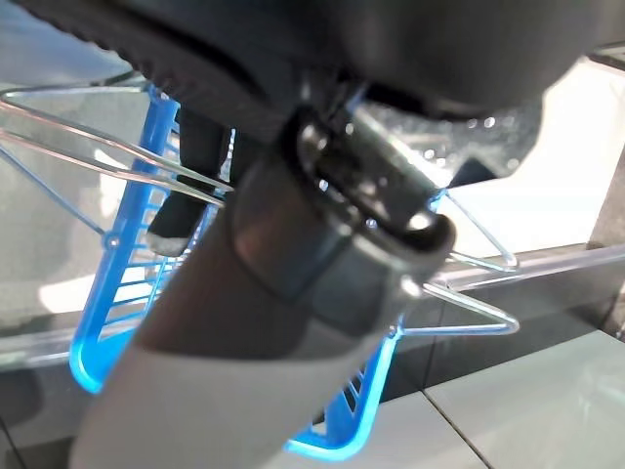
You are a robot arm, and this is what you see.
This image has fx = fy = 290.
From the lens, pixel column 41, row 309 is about 18.4in away.
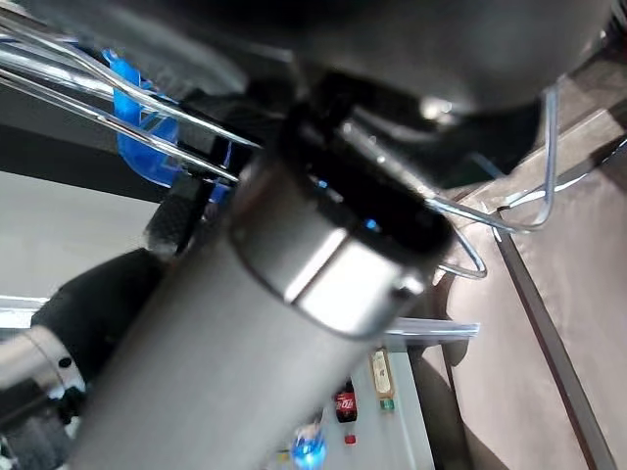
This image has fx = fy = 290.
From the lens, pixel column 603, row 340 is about 28.8in away.
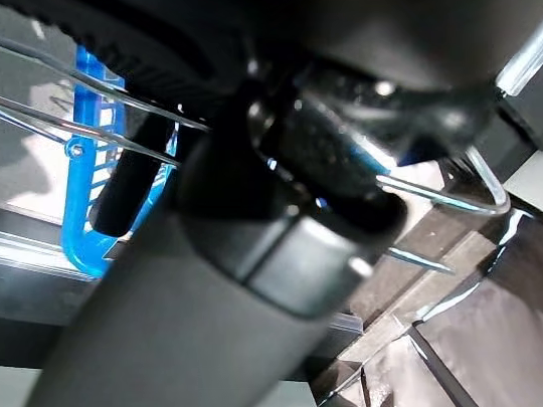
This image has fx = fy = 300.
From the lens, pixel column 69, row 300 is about 21.6in away.
